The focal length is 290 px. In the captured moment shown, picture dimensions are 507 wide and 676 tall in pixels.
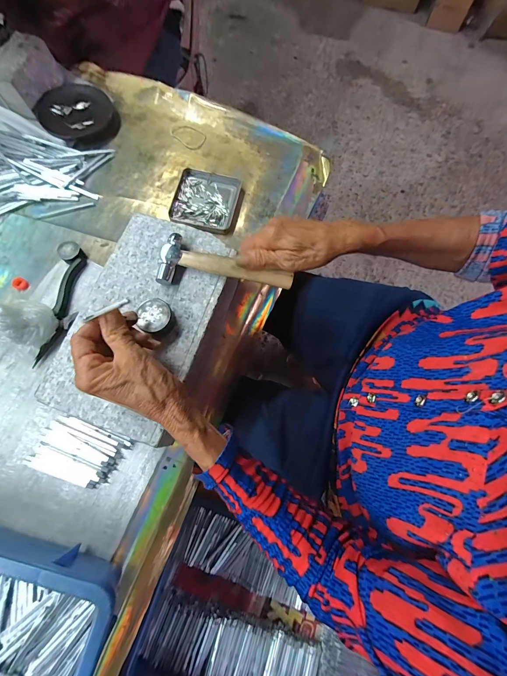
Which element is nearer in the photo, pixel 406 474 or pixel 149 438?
pixel 406 474

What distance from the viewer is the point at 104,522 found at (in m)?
0.333

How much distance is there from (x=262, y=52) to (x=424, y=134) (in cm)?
87.8

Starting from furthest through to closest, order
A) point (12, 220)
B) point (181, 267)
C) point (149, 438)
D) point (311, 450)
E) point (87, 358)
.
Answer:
point (12, 220) → point (311, 450) → point (181, 267) → point (149, 438) → point (87, 358)

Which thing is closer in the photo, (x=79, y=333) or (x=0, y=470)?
(x=79, y=333)

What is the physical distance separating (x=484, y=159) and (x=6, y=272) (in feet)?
5.269

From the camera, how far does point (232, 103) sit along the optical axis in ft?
4.225

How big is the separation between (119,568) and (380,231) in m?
0.456

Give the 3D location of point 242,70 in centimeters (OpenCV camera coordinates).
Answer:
(-5.6, -134.9, 145.8)

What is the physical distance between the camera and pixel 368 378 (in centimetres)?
34.0

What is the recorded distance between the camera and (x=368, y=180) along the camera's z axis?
3.718 feet

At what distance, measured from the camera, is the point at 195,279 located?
0.337m

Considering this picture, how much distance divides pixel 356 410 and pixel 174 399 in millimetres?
214

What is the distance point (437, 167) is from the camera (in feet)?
3.764

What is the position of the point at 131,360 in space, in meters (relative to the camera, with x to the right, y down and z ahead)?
(-0.101, 0.019, 0.239)

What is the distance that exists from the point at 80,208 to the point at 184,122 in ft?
0.760

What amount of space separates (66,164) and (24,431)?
41.3 cm

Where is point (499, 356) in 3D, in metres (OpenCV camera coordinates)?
(0.182, 0.013, 0.213)

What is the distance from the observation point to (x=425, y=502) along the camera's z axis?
0.739 ft

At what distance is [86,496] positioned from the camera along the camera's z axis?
340 millimetres

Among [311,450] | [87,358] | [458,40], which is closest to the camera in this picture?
[87,358]

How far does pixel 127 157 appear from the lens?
48.5 cm

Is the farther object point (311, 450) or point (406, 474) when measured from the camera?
point (311, 450)
